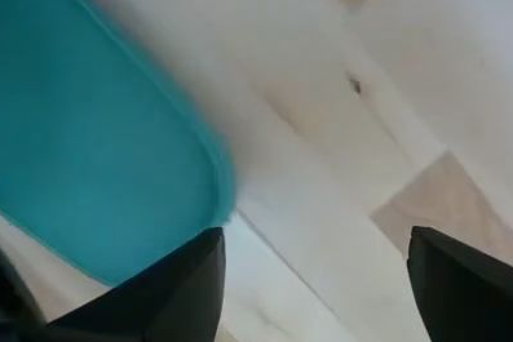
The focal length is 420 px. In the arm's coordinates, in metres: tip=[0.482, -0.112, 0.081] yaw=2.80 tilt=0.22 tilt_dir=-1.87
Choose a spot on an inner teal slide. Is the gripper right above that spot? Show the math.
Inner teal slide: pixel (35, 106)
Where the gripper would land: (305, 192)
Error right in the image ≈ -0.117 m
Error up in the image ≈ 0.039 m
Image right, in the arm's axes = (cos(yaw), sin(yaw)) = (cos(2.80), sin(2.80)) = (-0.942, 0.335)
Image up, in the arm's axes = (-sin(yaw), cos(yaw)) = (-0.335, -0.942)
Move = error right · image right + error up · image up = -0.117 · (-0.942, 0.335) + 0.039 · (-0.335, -0.942) = (0.097, -0.076) m
Goal = tip + move = (0.482, -0.112) + (0.097, -0.076) = (0.579, -0.188) m
Distance to move = √(0.097² + (-0.076)²) = 0.123 m
Lined up (within 0.02 m)? 0.123 ≥ 0.02, so no
